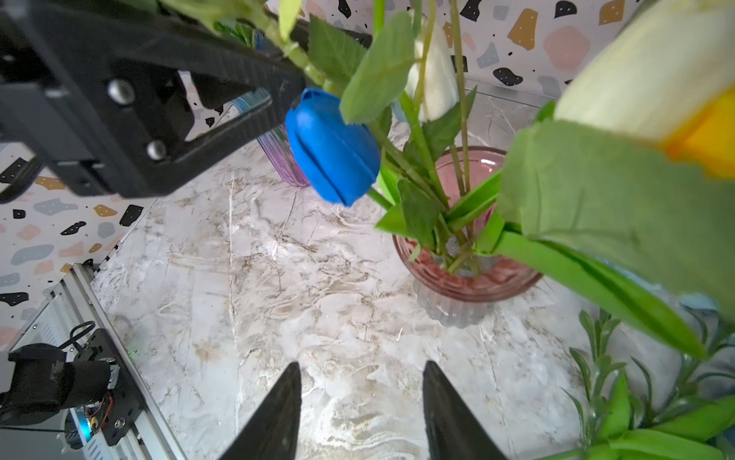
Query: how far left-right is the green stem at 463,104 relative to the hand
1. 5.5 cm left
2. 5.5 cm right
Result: 2
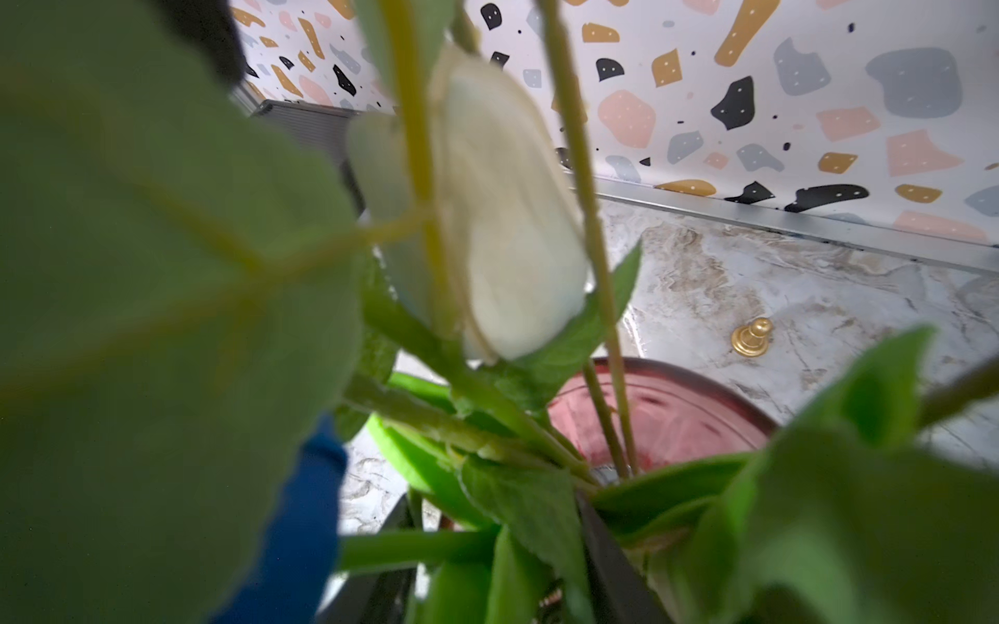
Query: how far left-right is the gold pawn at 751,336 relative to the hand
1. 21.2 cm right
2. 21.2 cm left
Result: 1
